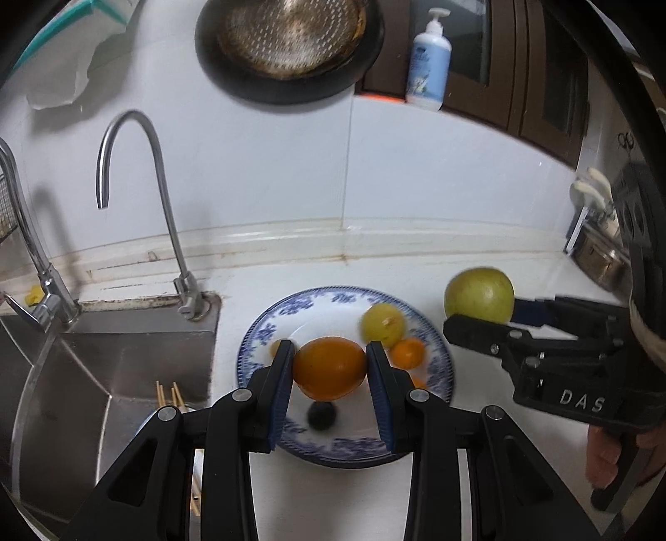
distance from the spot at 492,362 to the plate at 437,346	8.2 cm.
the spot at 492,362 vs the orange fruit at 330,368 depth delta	14.9 cm.
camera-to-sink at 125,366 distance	23.1 cm.
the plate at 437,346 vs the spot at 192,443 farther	The plate at 437,346.
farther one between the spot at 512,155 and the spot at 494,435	The spot at 512,155.
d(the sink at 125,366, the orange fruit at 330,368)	29.3 cm.
